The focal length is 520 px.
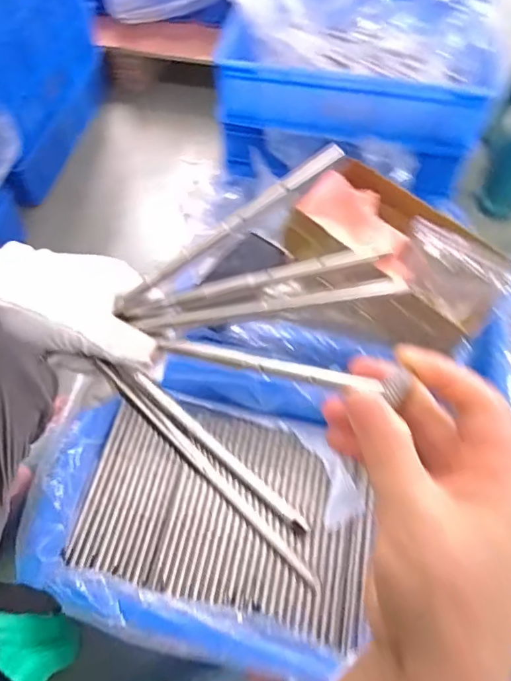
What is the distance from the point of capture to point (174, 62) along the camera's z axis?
44.20 inches

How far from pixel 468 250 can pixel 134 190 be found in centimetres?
75.0

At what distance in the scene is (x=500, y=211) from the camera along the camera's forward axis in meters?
0.985

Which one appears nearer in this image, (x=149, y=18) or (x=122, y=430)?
(x=122, y=430)

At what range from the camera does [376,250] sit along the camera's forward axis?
731mm

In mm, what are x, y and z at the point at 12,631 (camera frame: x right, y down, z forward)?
(-249, 291, 565)

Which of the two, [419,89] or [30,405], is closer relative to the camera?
[30,405]

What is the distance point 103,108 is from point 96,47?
13.6 centimetres

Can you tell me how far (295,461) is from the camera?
0.717 metres

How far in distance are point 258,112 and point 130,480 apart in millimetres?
573

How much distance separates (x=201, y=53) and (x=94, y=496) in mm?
948

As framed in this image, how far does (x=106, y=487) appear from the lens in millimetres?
714

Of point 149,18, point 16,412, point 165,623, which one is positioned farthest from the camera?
point 149,18

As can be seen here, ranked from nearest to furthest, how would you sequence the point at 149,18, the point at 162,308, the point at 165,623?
the point at 162,308, the point at 165,623, the point at 149,18

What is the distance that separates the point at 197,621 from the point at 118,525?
0.178 metres

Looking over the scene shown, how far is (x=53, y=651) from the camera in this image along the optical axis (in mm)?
611

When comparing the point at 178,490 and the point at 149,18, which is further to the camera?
the point at 149,18

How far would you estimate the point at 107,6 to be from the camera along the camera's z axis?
1040 mm

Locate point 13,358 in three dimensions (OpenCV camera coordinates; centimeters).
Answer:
(-19.7, 1.3, 41.8)

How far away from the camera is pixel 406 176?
0.740 meters

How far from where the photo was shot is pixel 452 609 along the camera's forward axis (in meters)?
0.194

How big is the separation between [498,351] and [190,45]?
0.915 m

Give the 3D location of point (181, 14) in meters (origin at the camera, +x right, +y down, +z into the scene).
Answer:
(-0.162, -0.720, 1.042)
